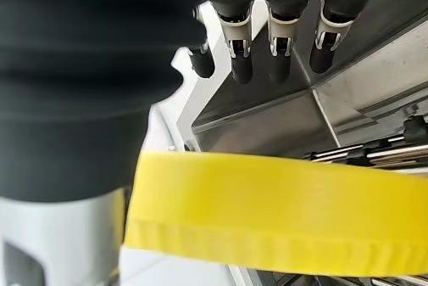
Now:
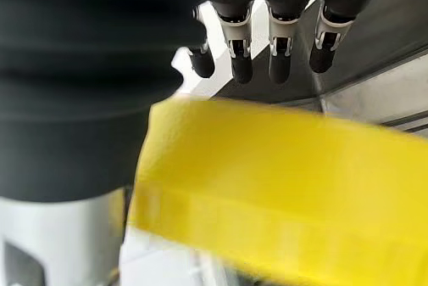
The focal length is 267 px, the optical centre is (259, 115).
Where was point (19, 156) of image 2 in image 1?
on the gripper
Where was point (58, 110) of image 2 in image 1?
on the gripper
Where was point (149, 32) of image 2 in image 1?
on the gripper
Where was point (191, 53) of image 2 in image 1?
on the gripper
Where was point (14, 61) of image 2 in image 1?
on the gripper
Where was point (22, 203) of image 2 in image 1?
on the gripper
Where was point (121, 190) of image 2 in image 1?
on the gripper
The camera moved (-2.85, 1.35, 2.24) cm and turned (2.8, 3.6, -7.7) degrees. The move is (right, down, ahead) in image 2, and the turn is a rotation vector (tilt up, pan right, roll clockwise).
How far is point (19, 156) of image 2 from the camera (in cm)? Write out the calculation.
In image 1: it moves with the camera, so can't triangulate
Estimated depth ≈ 5.0 cm
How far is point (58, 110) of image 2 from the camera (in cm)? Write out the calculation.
In image 1: it moves with the camera, so can't triangulate
Estimated depth ≈ 4.8 cm
